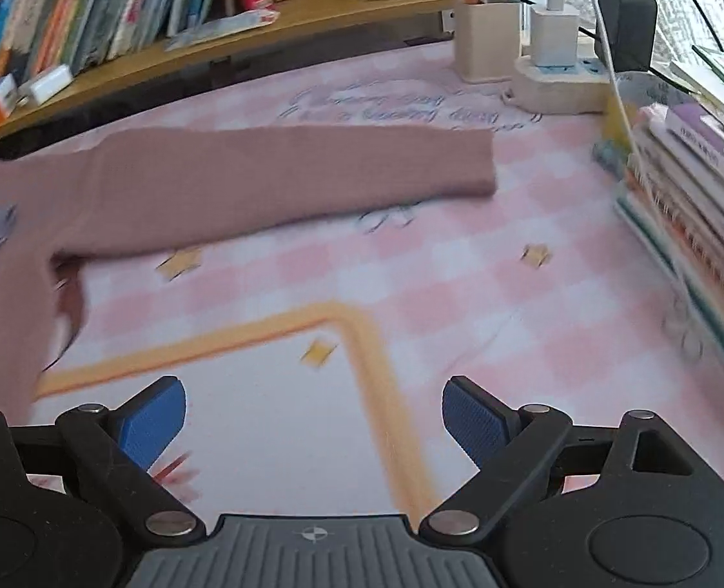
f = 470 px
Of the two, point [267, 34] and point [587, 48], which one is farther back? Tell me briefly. Point [267, 34].
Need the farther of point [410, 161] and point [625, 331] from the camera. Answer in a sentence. Point [410, 161] is further away.
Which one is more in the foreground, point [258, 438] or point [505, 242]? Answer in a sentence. It looks like point [258, 438] is nearer.
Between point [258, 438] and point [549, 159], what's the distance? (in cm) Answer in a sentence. It comes to 25.2cm.
